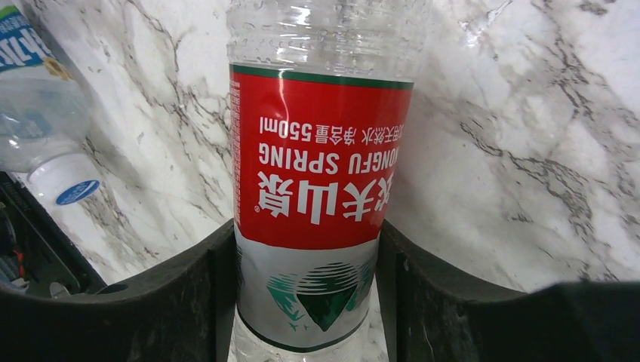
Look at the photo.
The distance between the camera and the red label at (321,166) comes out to 0.094 metres.
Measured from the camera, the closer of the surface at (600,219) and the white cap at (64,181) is the surface at (600,219).
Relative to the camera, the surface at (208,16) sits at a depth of 0.167 metres.
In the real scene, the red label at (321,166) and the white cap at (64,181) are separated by 0.174 metres, point to point.
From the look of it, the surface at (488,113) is 0.132 metres from the camera.
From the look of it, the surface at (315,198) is 0.097 metres from the camera.
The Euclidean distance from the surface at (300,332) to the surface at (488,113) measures 0.112 metres.
